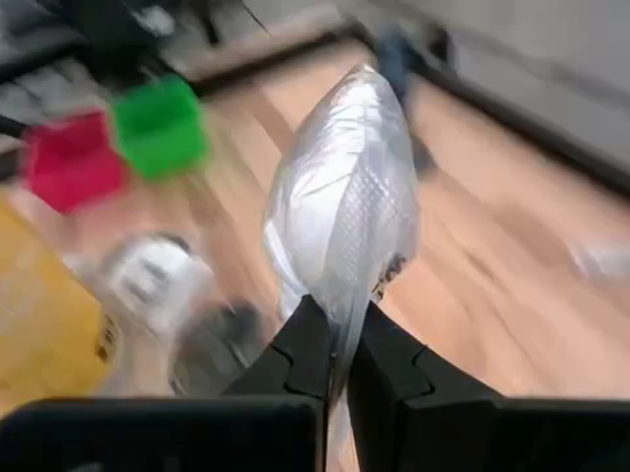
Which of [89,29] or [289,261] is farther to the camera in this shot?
[89,29]

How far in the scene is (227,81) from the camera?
0.703 meters

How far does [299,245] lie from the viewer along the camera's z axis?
0.320ft

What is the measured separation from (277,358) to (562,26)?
297.7cm

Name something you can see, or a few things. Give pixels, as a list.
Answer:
- clear wrapper (343, 197)

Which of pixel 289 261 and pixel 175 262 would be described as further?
pixel 175 262

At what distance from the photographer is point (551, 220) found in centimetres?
39.0

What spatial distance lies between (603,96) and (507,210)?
1944mm

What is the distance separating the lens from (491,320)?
332mm

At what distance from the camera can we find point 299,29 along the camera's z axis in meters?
0.792

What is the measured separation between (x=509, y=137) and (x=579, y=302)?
222mm

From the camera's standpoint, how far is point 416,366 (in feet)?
0.226

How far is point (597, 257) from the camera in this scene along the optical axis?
0.356 metres

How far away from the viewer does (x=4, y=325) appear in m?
0.249

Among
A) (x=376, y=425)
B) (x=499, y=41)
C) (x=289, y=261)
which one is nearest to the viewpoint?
(x=376, y=425)

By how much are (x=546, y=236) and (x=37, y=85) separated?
1.017m

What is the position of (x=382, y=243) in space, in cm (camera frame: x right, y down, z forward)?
(1.5, 0.2, 9.3)

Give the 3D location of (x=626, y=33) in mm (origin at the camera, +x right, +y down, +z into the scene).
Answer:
(1606, -1047, 2265)
